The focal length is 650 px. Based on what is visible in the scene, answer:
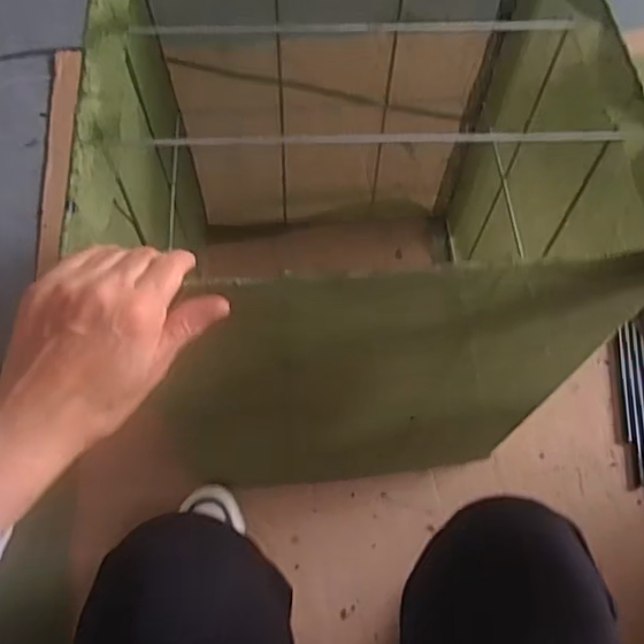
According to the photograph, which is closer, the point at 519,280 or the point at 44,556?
the point at 519,280

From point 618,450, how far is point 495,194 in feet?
1.311

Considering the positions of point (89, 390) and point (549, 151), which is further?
point (549, 151)

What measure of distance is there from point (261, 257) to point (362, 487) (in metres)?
0.384

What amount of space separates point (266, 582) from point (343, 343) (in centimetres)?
17.1

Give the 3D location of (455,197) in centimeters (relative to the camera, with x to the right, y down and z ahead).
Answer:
(20.7, -19.4, 98.2)

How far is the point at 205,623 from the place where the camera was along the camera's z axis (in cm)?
41.0

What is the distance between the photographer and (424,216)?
106.1 cm

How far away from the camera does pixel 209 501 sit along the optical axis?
822 mm

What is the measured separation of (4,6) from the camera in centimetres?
131.4

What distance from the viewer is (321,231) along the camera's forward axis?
1.105m

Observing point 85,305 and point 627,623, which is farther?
point 627,623

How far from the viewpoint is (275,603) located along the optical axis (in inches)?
17.86

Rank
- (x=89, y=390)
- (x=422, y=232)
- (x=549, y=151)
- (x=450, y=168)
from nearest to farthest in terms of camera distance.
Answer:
(x=89, y=390) → (x=549, y=151) → (x=450, y=168) → (x=422, y=232)

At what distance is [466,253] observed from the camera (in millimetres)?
994

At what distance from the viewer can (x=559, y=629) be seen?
17.08 inches

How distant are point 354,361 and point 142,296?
9.36 inches

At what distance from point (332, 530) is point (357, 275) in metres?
0.564

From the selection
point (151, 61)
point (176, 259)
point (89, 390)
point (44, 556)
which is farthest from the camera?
point (44, 556)

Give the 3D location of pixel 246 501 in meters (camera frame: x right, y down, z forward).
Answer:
(-0.095, 0.227, 0.862)

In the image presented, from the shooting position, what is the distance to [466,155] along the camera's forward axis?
904 millimetres

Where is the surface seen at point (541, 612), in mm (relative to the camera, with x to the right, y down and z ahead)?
(144, 188, 439)

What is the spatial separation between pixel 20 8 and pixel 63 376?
4.213 ft
